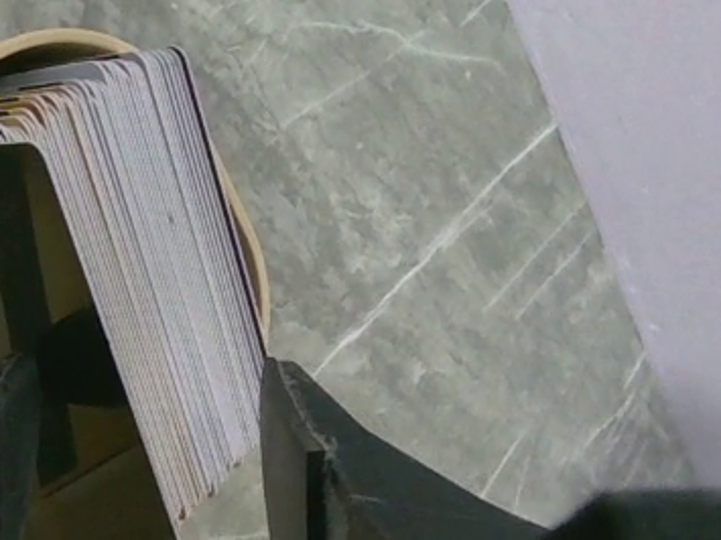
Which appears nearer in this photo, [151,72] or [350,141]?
[151,72]

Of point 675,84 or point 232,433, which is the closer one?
point 232,433

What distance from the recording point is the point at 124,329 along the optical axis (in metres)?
0.150

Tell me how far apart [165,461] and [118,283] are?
1.43 inches

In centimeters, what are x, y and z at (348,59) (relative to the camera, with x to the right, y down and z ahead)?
(-0.5, -6.7, 28.6)

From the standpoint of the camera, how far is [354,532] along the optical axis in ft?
0.242

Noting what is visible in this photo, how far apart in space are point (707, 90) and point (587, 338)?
0.438ft

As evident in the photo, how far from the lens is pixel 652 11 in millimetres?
342

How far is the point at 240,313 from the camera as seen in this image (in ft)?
0.584

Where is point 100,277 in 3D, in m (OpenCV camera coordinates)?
(-0.044, 0.001, 0.145)

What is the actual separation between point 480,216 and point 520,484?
0.128 meters

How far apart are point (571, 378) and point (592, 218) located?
7.5cm

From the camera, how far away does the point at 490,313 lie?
0.373 meters

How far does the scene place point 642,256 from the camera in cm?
45.2

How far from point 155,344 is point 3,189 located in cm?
3.9

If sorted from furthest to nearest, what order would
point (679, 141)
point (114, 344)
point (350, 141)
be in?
point (679, 141)
point (350, 141)
point (114, 344)

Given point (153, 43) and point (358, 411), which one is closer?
point (153, 43)

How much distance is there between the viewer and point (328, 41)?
0.912 feet

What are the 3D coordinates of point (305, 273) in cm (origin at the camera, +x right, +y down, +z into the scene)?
(-1.8, 0.1, 28.0)

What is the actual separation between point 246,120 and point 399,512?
0.189 meters

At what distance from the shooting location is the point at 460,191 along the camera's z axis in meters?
0.345

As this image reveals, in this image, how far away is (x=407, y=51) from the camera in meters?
0.311

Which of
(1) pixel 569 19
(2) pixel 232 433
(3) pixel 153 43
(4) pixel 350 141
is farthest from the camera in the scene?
(1) pixel 569 19
